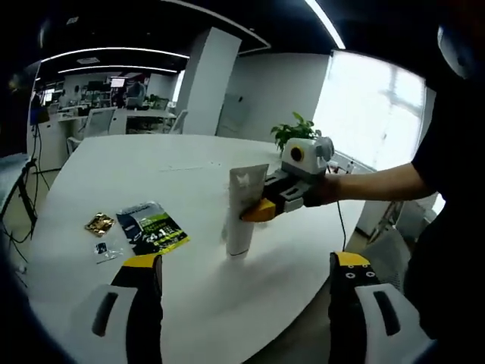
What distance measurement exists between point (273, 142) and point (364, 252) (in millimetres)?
2898

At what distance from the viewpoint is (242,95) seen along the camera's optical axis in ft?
11.15

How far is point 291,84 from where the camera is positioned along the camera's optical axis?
99.62 inches

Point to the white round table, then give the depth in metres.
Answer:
[114, 174], 0.404 metres

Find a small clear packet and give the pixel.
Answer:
(102,248)

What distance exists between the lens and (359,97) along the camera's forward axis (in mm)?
1739

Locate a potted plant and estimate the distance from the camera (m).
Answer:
(295,132), 1.013 m

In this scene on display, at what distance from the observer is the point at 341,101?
1983 mm

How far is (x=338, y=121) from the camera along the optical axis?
2080 mm

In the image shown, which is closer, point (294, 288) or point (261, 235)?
point (294, 288)

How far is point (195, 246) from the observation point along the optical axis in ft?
0.95

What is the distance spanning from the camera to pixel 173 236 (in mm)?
291

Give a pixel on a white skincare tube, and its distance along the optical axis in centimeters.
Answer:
(243,209), 21.6 centimeters

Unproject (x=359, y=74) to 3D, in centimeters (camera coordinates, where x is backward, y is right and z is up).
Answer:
(-161.4, 181.1, 170.1)

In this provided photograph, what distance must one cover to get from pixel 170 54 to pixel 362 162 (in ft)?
19.19

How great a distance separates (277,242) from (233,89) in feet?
13.41

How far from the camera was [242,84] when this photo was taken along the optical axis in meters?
3.36

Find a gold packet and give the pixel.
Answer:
(99, 223)

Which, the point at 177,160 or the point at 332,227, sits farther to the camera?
the point at 177,160

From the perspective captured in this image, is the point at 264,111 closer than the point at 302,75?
No

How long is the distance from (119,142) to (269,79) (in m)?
3.14

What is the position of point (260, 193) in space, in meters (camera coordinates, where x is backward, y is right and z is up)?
(-0.222, 0.021, -0.015)
